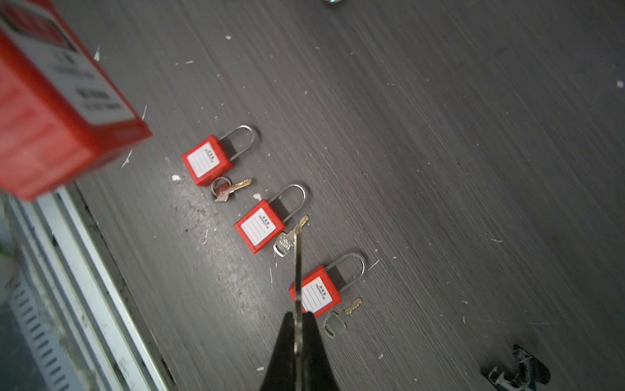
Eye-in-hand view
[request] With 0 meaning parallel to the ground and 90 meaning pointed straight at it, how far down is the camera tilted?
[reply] about 86 deg
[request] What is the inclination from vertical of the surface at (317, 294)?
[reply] about 89 deg
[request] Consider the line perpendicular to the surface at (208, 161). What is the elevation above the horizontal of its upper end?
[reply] about 89 deg
